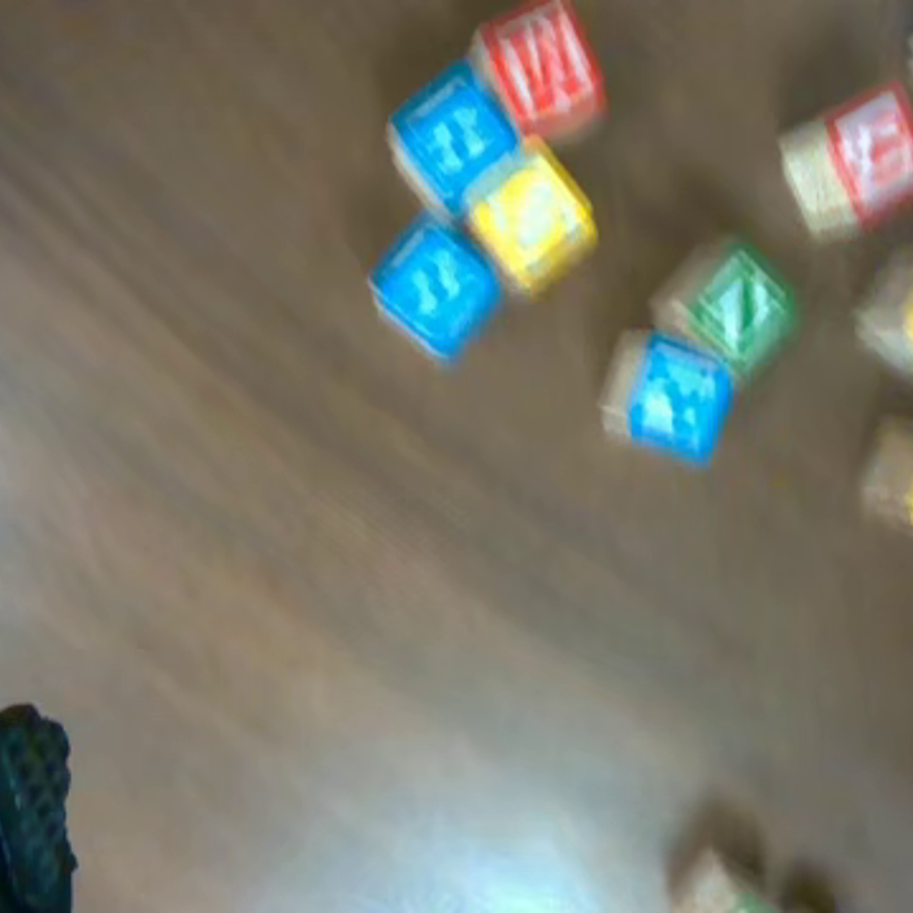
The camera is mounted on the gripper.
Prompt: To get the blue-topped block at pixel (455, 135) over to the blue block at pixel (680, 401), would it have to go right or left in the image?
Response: right

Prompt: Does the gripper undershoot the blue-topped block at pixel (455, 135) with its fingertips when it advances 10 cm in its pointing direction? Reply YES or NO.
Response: YES

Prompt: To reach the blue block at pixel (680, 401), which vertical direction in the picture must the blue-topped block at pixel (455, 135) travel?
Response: down

